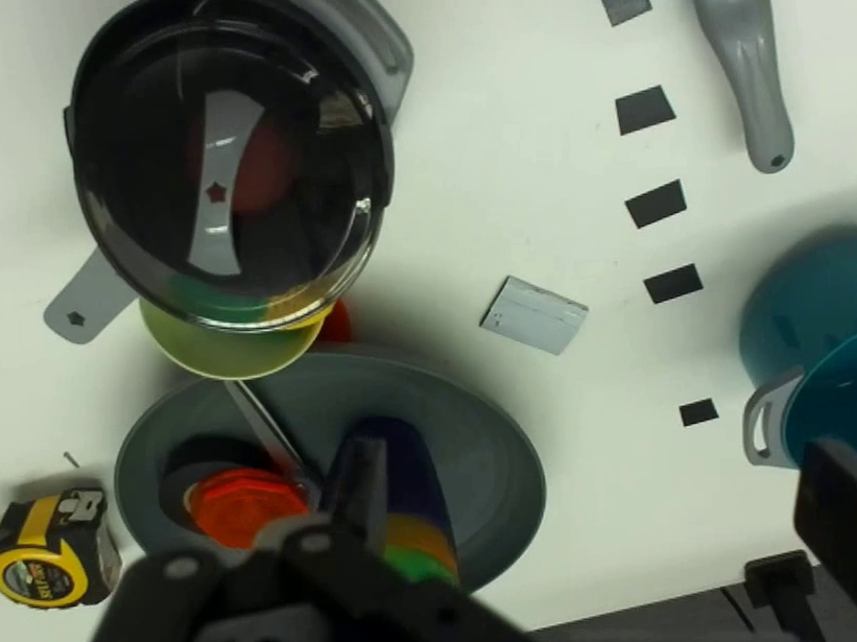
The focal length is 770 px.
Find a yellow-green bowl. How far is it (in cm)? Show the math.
Location: (222, 356)
Endpoints: (153, 338), (311, 344)
Size in pixels = sqrt((311 - 153)^2 + (344 - 338)^2) = 158 px
Actual size ≈ 6.9 cm
Depth = focal length * actual size / size in pixels = 770 * 6.9 / 158 = 33.6 cm
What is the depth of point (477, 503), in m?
0.502
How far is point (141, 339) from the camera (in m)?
0.432
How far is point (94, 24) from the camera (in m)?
0.329
